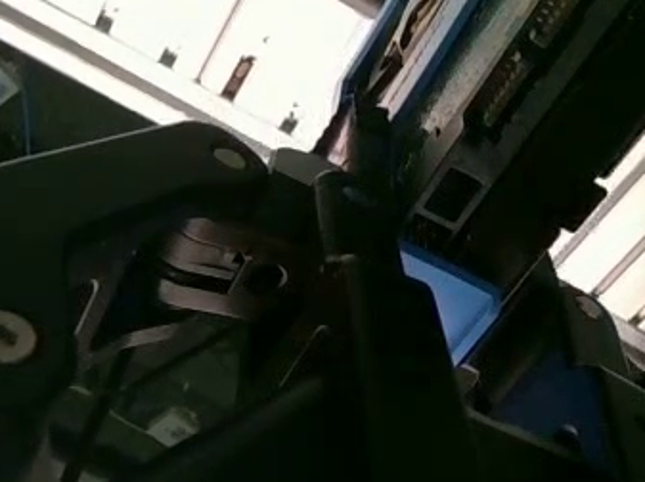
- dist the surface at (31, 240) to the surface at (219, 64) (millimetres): 385
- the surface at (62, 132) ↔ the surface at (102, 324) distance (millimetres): 1398
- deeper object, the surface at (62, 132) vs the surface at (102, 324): surface at (62, 132)
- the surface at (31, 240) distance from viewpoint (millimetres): 82
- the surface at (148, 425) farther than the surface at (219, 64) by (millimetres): 1327
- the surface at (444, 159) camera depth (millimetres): 122
